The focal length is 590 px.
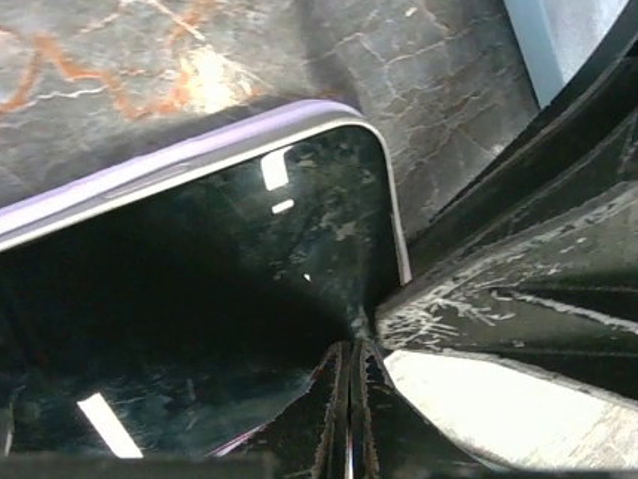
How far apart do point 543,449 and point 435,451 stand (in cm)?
18.4

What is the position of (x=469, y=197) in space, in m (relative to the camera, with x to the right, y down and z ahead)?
(0.036, -0.010, 0.139)

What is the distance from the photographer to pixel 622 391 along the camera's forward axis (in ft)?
0.405

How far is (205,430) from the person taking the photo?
0.462ft

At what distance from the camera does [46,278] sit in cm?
11.2

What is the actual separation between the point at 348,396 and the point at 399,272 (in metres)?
0.049

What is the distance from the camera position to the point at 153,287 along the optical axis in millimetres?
122

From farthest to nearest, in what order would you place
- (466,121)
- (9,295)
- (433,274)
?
(466,121) > (433,274) > (9,295)

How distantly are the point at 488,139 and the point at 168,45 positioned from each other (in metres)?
0.091

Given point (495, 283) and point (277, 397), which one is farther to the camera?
point (277, 397)

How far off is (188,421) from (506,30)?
0.131 metres

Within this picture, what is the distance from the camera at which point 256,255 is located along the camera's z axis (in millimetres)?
128

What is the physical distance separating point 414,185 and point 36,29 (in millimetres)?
95

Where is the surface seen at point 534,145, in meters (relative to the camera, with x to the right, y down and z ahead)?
(0.048, -0.021, 0.128)

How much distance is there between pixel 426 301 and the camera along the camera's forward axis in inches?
5.26

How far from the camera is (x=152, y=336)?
126mm

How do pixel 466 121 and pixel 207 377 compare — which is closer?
pixel 207 377

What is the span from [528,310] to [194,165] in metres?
0.078

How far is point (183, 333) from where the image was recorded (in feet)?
0.421

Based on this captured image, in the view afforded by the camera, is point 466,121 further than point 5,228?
Yes

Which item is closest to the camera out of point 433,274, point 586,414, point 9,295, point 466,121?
point 9,295

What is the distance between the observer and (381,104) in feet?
0.488

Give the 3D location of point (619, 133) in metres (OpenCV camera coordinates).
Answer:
(0.052, -0.018, 0.098)
